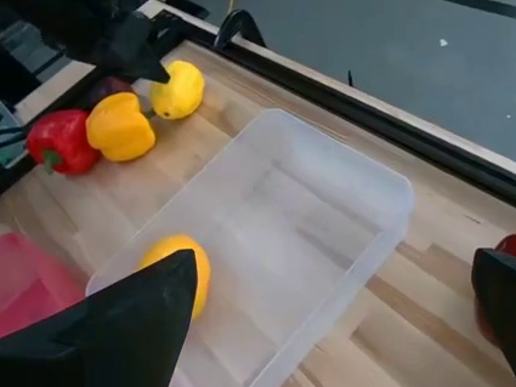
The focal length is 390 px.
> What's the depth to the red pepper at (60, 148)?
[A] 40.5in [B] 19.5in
[B]
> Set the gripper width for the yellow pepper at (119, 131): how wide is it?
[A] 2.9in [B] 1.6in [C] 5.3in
[A]
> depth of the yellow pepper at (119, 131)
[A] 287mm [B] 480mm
[B]
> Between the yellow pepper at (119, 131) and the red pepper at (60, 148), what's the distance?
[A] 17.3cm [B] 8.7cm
[B]
